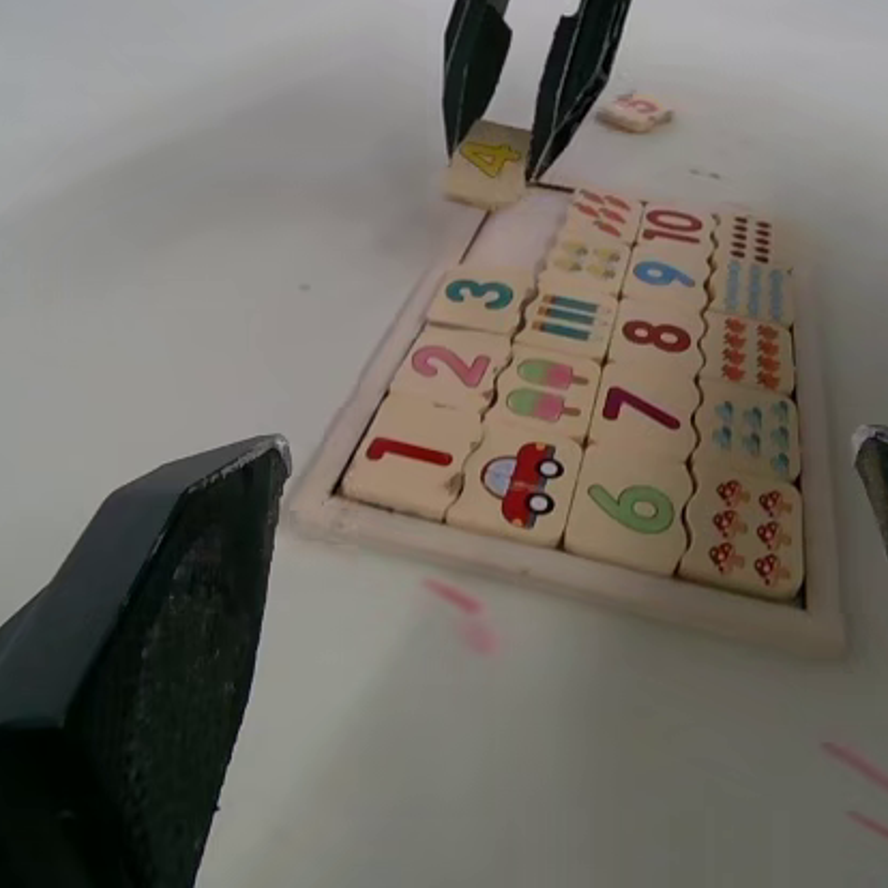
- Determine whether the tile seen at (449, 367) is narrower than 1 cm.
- no
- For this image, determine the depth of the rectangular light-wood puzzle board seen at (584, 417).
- The rectangular light-wood puzzle board seen at (584, 417) sits about 23.1 cm away.
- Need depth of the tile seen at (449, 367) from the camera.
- 24.3 cm or so.
